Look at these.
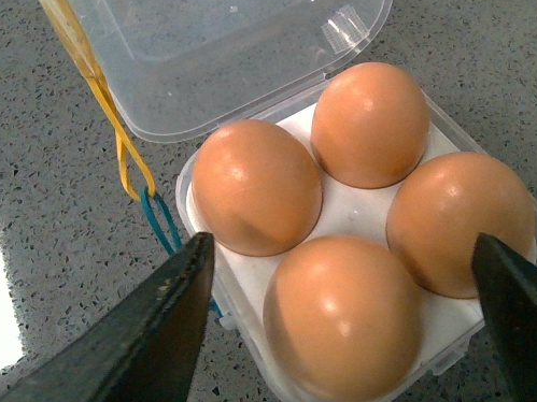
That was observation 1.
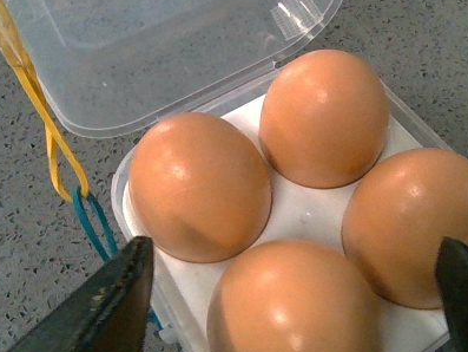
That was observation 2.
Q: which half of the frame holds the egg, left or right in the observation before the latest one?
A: Right
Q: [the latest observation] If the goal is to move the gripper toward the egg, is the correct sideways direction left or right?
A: Right
